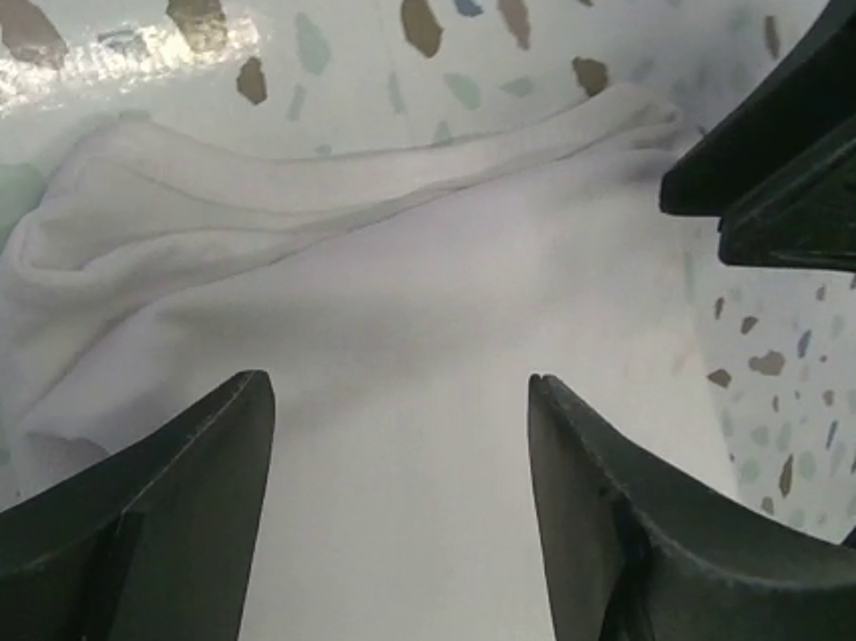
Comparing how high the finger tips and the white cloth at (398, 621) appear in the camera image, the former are higher.
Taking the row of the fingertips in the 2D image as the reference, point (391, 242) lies above it.
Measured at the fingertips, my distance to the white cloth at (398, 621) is 12.4 cm.
